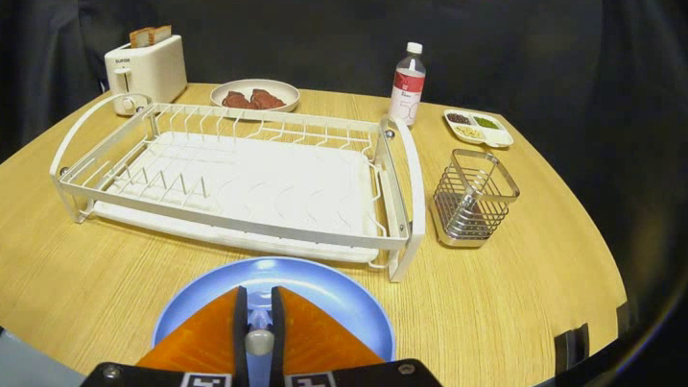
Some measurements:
**Question:** I need to know which is nearer the camera, the spot at pixel 225,166 or the small divided tray. Answer "null" if you can't see it.
**Answer:** The spot at pixel 225,166.

**Question:** Which is at less depth: the spot at pixel 497,242 or the desk located at 65,275? Answer "null" if you can't see it.
**Answer:** Pretty sure it's the desk located at 65,275.

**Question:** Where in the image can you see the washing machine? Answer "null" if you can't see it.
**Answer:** null

**Question:** Find the bottle and give the pixel. Answer "null" if you can't see it.
**Answer:** 408,84

